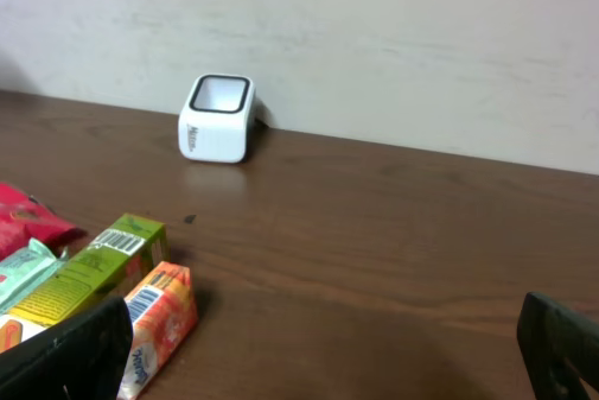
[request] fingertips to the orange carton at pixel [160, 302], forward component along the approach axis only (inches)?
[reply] 4.6 inches
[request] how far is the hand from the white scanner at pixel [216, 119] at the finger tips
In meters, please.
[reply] 0.429 meters
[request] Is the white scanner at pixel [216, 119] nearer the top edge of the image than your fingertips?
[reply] Yes
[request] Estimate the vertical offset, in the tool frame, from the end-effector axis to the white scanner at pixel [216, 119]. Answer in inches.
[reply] Down: 2.0 inches
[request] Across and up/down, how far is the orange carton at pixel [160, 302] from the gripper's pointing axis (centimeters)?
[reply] Left: 10.0 centimeters and down: 9.2 centimeters
